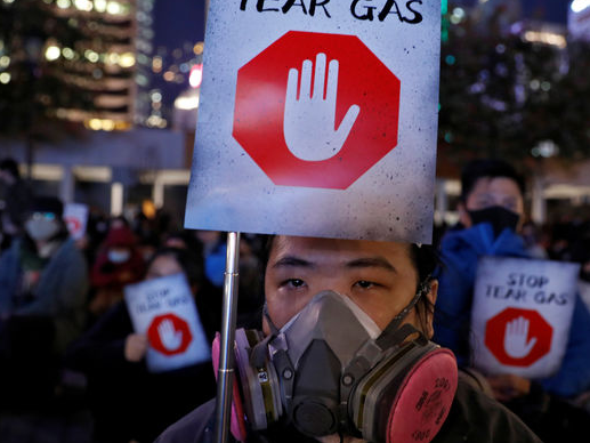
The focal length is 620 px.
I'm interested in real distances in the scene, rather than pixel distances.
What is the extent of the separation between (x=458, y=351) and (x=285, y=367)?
1482mm

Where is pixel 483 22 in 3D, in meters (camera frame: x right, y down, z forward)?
(6.02, -6.37, 19.01)

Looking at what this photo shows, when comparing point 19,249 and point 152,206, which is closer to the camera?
point 19,249

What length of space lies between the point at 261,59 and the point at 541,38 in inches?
894

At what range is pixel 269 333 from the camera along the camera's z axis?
1692 mm

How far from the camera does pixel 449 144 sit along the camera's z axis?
768 inches

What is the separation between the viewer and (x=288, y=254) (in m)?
1.62

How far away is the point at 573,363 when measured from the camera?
9.49 ft

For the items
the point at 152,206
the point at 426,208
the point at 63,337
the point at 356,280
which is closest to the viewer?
the point at 426,208

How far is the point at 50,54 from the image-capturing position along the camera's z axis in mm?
19458

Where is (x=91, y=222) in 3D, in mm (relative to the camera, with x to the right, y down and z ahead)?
(-3796, -3, 11903)

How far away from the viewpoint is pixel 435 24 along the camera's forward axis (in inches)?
54.0

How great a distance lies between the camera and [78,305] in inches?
243

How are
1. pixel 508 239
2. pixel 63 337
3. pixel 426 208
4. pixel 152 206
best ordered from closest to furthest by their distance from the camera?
pixel 426 208
pixel 508 239
pixel 63 337
pixel 152 206

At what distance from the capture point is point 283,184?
53.1 inches

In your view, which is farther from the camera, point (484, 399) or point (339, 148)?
point (484, 399)

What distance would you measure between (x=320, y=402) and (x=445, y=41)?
724 inches

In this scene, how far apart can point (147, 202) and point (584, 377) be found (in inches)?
987

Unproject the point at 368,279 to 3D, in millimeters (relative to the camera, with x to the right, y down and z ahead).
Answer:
(190, 149, 1598)

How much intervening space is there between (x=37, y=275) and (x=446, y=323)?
511 cm

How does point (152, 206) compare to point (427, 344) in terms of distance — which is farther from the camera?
point (152, 206)

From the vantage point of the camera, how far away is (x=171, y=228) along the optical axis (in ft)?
48.8

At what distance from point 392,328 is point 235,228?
52 centimetres
